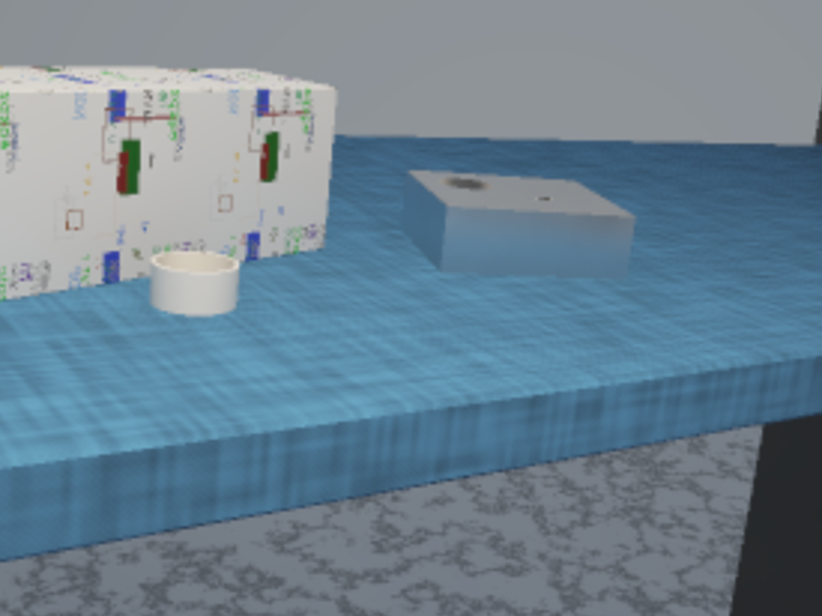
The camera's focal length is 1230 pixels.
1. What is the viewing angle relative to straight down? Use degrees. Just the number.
74
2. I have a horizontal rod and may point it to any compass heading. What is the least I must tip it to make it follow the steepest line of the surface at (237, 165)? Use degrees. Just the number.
90
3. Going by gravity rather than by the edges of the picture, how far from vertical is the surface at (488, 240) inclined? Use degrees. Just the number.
0
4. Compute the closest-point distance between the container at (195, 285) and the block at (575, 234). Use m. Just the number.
0.11
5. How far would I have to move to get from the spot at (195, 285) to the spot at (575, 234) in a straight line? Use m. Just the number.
0.19
